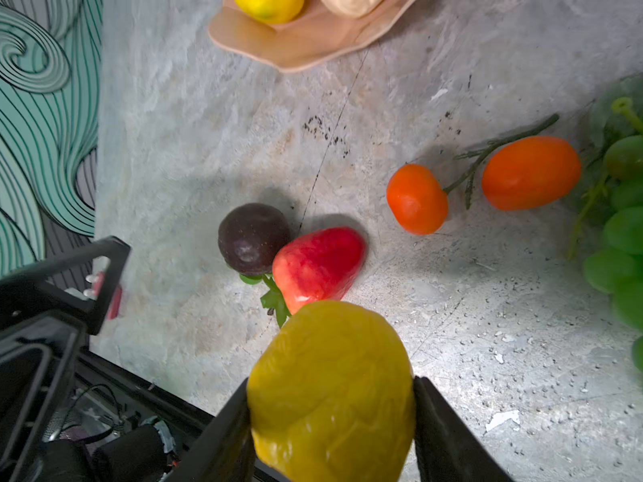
[request] please estimate depth for the spot at pixel <390, 335>
Answer in a sentence.
[reply] The distance between the camera and the spot at pixel <390, 335> comes out to 0.085 meters.
[request] When you look at this picture and think about how far things are from the camera, which would you say is nearer, the spot at pixel <36, 123> or the spot at pixel <584, 335>? Answer in a sentence.
[reply] Between the spot at pixel <36, 123> and the spot at pixel <584, 335>, the one closer to the camera is the spot at pixel <584, 335>.
[request] From this vantage point, how far off is the spot at pixel <563, 90>? Answer in a sentence.
[reply] Seen from the camera, the spot at pixel <563, 90> lies at a depth of 0.149 meters.
[request] Quick one: the spot at pixel <283, 463> nearer the lens than the spot at pixel <375, 165>?
[reply] yes
[request] Is the spot at pixel <607, 285> in excess of 0.27 meters from the lens?
[reply] no
